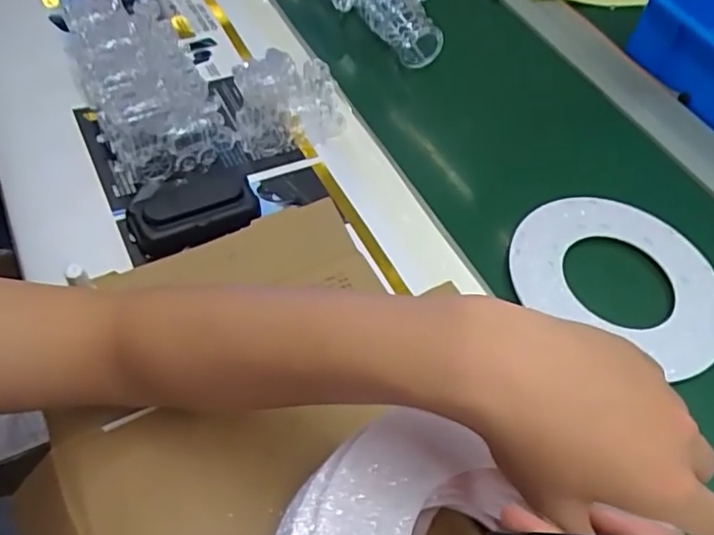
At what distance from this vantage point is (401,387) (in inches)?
10.58

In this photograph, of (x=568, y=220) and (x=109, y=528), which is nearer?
(x=109, y=528)

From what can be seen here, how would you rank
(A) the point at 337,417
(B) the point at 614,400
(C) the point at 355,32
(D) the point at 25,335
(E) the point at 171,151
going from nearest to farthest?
(B) the point at 614,400 → (D) the point at 25,335 → (A) the point at 337,417 → (E) the point at 171,151 → (C) the point at 355,32

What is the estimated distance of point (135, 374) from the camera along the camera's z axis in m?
0.339

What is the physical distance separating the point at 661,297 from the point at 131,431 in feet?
1.491

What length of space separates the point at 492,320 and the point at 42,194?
560mm

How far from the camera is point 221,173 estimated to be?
0.554m

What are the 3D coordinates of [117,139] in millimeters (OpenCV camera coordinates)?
(-213, -114, 528)

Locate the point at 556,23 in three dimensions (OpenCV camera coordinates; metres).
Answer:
(0.268, -0.329, 0.797)

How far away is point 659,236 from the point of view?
57.0cm

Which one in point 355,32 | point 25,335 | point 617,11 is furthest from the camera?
point 617,11

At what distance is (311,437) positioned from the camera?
1.370 ft

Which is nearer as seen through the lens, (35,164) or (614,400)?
(614,400)

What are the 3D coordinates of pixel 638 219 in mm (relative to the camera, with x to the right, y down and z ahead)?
(274, -47, 579)

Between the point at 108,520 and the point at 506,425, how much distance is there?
0.268m

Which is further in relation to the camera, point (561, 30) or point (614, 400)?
point (561, 30)

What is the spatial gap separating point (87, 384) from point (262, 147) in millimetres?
297

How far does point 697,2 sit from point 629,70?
15.2 cm

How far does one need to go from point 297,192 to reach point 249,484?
0.261m

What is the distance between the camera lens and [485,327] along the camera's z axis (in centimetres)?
25.0

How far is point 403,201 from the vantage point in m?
0.574

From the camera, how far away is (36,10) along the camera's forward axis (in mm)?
648

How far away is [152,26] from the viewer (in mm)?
548
